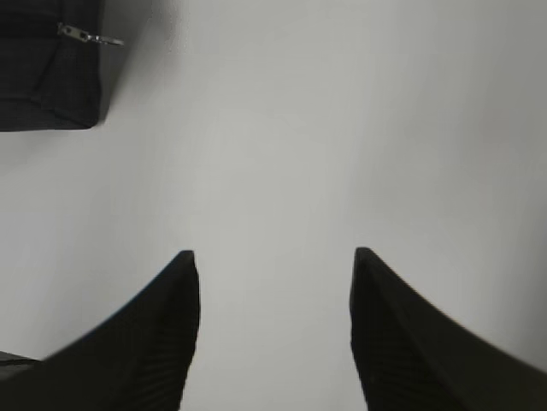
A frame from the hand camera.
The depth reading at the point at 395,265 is 32.6 centimeters.
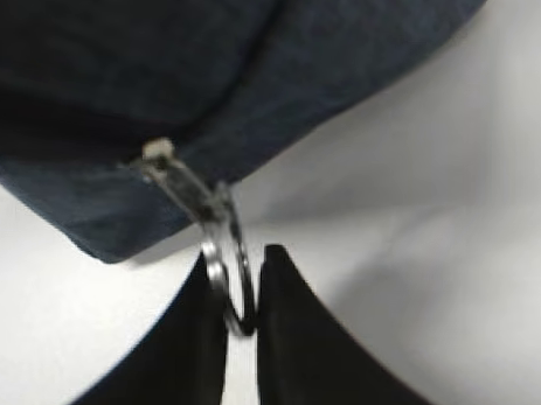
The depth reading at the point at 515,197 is 14.3 centimeters.
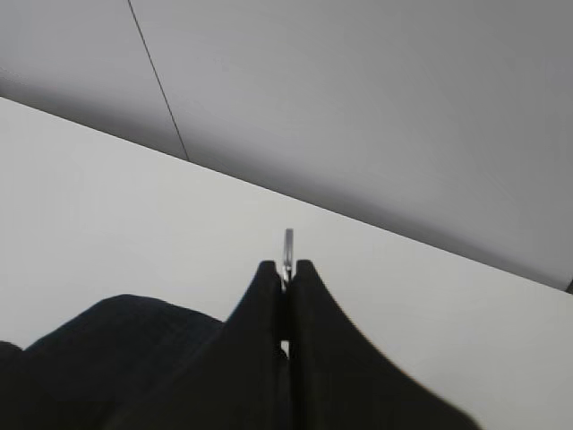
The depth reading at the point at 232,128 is 42.7 centimeters.
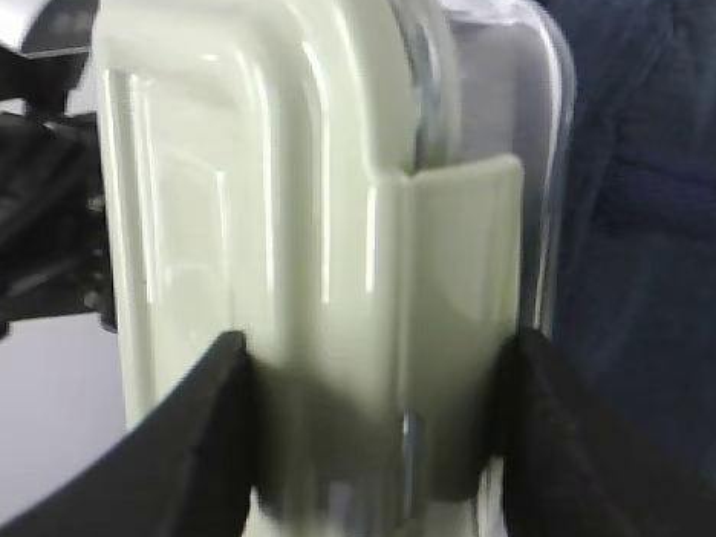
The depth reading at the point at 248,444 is 10.6 centimeters.
